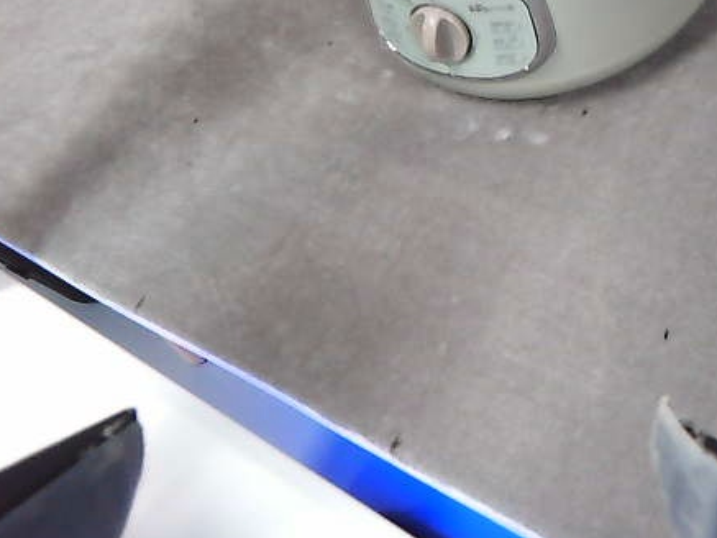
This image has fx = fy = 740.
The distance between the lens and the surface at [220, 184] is 55.1 cm.
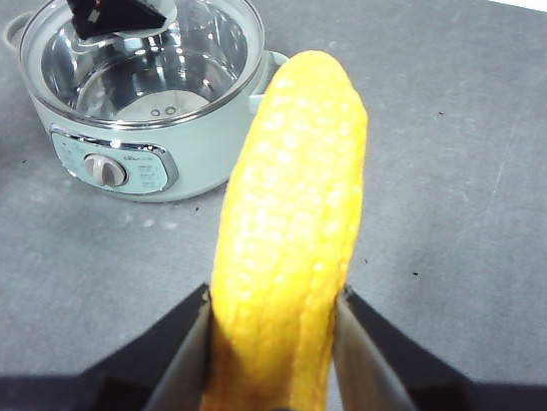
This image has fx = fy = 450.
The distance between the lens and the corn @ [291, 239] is 10.9 cm.
